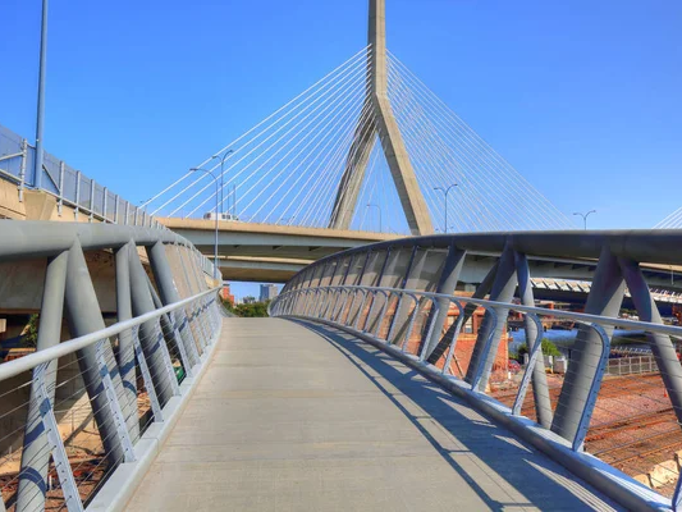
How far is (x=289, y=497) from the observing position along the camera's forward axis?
3663mm

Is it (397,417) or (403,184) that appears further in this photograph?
(403,184)

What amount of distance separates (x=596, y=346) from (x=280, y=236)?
1708 inches

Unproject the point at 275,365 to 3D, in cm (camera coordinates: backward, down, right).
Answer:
(-872, 151, -90)

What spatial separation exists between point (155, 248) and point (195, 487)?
175 inches

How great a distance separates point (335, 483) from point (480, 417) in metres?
2.11

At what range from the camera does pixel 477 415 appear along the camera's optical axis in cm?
570

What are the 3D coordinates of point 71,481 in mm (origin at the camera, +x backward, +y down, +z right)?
(-2894, 1043, -1246)

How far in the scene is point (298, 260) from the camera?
57218 mm

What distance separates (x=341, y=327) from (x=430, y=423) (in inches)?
376

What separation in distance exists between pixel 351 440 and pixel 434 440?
0.63 m

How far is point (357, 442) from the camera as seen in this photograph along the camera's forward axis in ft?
15.7

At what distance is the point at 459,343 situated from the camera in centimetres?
1928

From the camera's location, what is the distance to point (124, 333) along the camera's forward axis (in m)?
4.98

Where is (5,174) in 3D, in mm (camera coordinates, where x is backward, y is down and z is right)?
(-13937, -1809, -7467)

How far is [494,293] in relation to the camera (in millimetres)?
7576

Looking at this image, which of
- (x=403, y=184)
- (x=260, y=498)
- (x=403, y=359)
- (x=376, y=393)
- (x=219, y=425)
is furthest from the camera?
(x=403, y=184)

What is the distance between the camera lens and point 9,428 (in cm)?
1793

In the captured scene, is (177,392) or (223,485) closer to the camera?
(223,485)

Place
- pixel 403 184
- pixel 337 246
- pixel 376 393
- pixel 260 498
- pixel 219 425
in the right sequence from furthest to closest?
pixel 337 246, pixel 403 184, pixel 376 393, pixel 219 425, pixel 260 498

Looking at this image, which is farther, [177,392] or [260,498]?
[177,392]

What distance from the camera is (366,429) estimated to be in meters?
5.17

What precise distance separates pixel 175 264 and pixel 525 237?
18.7 feet
